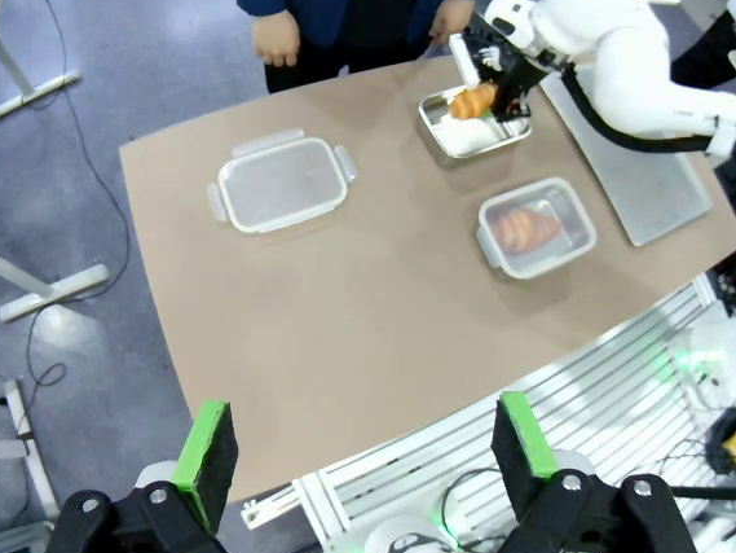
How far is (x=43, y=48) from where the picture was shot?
171.7 centimetres

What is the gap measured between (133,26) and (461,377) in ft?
7.035

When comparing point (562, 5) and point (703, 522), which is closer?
point (562, 5)

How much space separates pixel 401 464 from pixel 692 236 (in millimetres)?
750

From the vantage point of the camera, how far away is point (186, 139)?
2.367 ft

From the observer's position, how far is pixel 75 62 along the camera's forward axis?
5.625 ft

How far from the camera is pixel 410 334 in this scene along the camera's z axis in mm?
682

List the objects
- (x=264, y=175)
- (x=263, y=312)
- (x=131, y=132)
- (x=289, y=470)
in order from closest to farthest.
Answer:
(x=289, y=470) → (x=263, y=312) → (x=264, y=175) → (x=131, y=132)

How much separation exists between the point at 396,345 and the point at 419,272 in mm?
118

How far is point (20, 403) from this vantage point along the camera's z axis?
129.8 centimetres

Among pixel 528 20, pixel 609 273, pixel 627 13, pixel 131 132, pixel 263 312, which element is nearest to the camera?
pixel 627 13

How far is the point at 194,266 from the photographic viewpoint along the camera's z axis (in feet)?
2.186

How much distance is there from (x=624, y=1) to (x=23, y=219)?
1.977 metres

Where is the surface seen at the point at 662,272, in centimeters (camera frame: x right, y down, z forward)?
(57.0, -0.8, 78.4)

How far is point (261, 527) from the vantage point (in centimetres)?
132.7

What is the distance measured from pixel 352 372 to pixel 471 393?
0.589 feet

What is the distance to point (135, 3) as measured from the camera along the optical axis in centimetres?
185.1

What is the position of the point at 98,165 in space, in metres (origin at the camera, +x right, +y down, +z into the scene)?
(-1.057, -0.439, 1.604)

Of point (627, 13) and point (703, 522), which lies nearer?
point (627, 13)

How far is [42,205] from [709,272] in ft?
9.674

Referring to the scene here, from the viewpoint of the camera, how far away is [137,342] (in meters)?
1.461

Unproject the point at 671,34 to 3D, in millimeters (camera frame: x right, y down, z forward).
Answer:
(2065, -1643, 2405)

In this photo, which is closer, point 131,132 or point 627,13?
point 627,13
